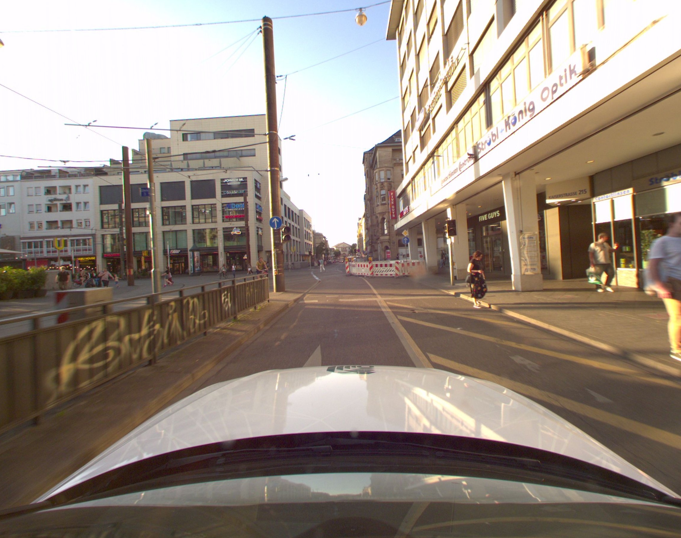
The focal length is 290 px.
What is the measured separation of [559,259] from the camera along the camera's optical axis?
12748 millimetres

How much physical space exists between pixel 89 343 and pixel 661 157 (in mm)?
13789

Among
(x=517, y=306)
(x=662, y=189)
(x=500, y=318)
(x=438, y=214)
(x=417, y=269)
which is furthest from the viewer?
(x=417, y=269)

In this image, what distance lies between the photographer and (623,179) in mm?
9455

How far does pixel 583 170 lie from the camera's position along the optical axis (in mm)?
10031

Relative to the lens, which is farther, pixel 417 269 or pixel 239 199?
pixel 239 199

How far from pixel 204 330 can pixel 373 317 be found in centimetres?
387

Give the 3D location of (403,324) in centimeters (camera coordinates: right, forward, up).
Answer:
(141, 650, -122)

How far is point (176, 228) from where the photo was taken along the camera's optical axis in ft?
171

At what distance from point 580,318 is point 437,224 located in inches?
834

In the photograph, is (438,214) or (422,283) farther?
(438,214)

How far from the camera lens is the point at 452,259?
626 inches

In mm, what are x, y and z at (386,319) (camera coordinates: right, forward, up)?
(1107, 7031, -1206)

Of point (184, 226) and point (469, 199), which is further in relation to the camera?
point (184, 226)

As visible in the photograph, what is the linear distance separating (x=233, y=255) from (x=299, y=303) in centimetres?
5878

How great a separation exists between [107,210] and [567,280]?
66.8 meters

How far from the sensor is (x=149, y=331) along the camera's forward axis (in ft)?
13.2

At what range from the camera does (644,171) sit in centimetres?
875

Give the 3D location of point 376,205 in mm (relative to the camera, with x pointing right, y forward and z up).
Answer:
(6485, 51716, 11292)

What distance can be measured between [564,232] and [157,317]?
49.7 ft

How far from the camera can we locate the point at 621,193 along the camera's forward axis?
952 centimetres

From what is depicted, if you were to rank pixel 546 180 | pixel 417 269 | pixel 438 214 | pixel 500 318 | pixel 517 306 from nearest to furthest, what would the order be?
pixel 500 318 < pixel 517 306 < pixel 546 180 < pixel 438 214 < pixel 417 269

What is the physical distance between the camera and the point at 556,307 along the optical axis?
711 centimetres
